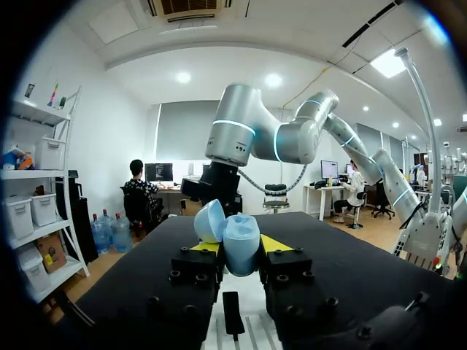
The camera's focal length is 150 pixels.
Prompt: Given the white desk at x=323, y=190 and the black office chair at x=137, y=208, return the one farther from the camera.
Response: white desk

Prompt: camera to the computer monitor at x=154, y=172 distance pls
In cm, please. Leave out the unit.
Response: 248.1

